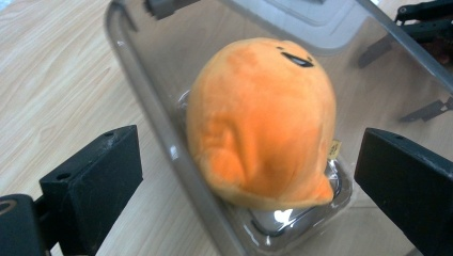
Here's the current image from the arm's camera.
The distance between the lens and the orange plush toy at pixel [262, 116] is 14.7 centimetres.
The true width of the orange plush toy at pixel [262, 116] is 11.1 centimetres.
